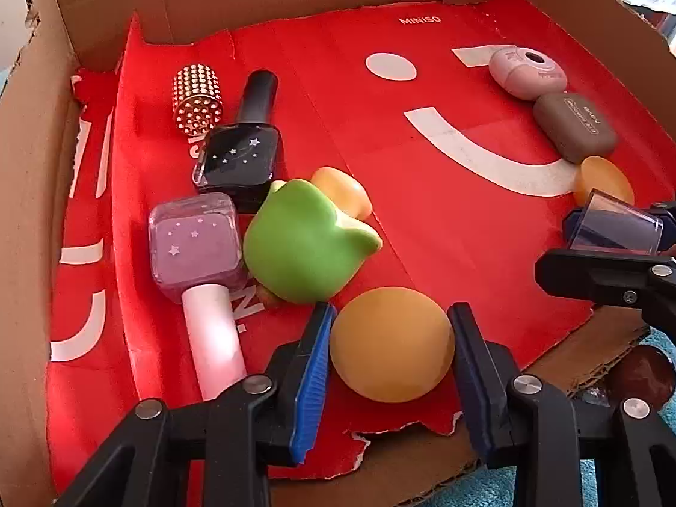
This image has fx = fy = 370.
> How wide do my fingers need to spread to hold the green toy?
1.4 in.
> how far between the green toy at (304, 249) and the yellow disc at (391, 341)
1.4 in.
